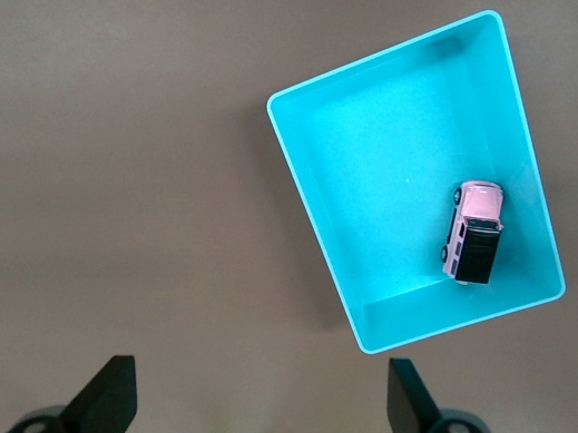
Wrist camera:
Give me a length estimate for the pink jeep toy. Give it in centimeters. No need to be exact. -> 13cm
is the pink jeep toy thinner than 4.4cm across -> no
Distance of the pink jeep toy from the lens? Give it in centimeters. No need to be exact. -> 52cm
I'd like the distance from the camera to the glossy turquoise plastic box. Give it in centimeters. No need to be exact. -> 54cm
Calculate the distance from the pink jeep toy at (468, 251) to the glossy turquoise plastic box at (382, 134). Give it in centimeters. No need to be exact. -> 18cm
